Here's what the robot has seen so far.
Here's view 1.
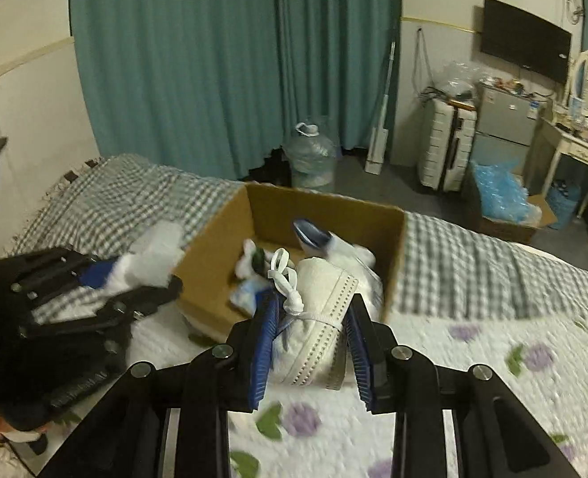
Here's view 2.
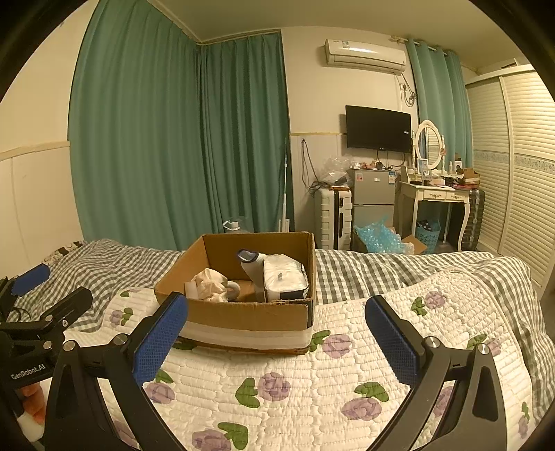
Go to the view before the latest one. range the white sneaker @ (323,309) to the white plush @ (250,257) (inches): 10.0
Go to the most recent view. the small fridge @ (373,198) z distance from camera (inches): 62.4
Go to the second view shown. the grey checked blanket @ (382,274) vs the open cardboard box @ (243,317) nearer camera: open cardboard box
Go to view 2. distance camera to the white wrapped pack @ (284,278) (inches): 9.4
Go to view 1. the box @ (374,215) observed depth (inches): 11.9
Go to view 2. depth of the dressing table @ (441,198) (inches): 57.1
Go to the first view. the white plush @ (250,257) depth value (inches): 13.8
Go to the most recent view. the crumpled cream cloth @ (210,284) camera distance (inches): 12.4
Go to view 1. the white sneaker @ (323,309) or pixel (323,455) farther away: pixel (323,455)
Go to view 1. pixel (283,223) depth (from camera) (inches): 14.6
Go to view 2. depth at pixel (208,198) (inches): 82.1
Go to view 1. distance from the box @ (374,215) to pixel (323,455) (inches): 10.7
